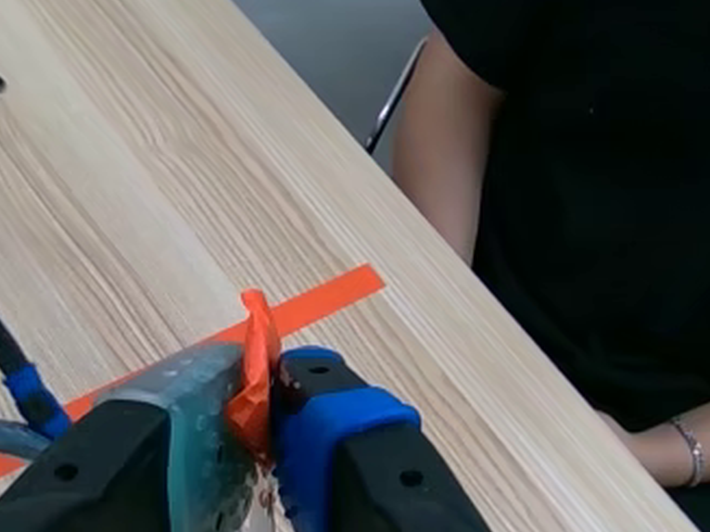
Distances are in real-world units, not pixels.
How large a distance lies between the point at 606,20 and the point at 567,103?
2.65 inches

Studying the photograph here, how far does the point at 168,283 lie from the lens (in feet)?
1.598

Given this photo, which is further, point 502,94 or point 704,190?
point 502,94

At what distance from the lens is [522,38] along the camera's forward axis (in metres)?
0.699

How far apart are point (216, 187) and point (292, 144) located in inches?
2.80

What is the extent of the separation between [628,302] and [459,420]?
252 mm

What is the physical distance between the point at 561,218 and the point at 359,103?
45.2cm

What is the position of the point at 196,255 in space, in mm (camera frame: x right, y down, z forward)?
(-94, -6, 506)

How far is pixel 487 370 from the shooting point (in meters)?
0.520

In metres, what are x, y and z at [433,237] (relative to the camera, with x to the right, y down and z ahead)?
(0.052, -0.018, 0.575)

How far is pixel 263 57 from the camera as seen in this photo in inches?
24.83

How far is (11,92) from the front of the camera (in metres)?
0.537

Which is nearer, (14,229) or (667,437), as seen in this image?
(14,229)

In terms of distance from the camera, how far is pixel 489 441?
489mm

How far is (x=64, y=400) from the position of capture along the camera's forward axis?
42.4 cm

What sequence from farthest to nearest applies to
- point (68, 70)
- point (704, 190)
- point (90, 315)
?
point (704, 190)
point (68, 70)
point (90, 315)

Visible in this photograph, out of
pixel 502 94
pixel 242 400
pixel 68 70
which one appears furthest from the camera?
pixel 502 94

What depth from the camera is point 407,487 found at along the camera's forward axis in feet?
0.280

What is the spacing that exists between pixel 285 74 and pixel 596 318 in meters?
0.313

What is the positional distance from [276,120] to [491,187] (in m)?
0.231

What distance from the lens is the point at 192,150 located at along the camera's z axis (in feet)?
1.820

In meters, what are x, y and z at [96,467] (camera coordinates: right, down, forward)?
(-0.027, 0.021, 0.086)

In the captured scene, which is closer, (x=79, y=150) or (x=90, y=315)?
(x=90, y=315)
